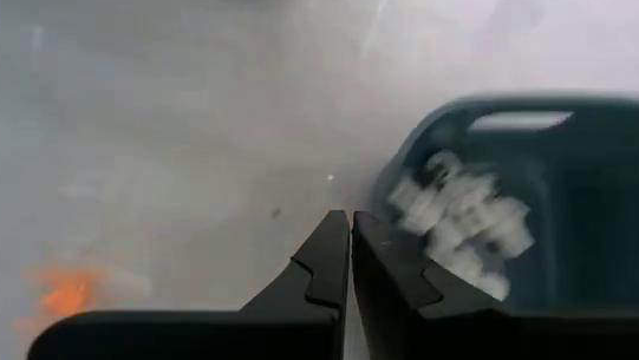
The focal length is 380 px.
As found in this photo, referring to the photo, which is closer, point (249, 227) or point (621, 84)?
point (249, 227)

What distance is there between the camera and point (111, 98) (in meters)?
0.157

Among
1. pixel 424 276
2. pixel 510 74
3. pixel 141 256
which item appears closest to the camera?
pixel 424 276

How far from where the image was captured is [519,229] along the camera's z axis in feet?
0.514

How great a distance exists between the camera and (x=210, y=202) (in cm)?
15.9

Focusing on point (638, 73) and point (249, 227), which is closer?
point (249, 227)

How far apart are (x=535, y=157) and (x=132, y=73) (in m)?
0.174

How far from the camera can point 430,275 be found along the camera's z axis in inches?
2.79

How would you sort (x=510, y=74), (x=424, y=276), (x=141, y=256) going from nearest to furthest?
(x=424, y=276) → (x=141, y=256) → (x=510, y=74)

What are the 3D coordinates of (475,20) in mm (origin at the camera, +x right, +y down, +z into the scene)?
(73, -74, 176)

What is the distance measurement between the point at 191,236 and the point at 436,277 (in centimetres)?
11.4

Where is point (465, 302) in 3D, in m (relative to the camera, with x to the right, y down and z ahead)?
(0.023, 0.019, 0.061)

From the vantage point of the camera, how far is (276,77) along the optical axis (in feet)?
0.540

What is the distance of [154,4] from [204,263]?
0.366 ft

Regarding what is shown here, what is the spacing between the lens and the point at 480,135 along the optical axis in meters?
0.165

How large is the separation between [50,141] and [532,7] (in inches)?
8.74

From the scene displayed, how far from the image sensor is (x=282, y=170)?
6.40 inches

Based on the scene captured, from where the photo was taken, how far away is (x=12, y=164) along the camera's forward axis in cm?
15.1

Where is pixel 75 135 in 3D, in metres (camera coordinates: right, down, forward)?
(-0.099, -0.018, 0.155)

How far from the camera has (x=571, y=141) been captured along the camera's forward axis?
0.157 m

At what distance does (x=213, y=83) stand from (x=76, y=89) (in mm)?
55

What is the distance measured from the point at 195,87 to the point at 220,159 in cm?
3.2
